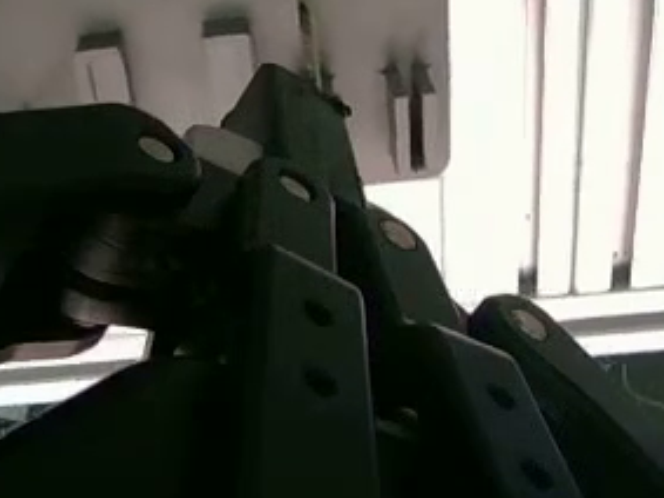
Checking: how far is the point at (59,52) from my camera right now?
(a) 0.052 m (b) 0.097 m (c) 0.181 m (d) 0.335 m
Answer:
d
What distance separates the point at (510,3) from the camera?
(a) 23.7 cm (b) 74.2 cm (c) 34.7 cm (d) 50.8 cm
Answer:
c
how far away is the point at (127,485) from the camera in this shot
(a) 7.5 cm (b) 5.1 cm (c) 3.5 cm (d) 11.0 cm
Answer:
a
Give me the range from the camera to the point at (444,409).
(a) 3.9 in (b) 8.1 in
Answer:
a
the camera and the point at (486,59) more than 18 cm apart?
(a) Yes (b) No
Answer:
a
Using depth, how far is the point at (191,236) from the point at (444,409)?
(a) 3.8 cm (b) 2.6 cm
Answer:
a
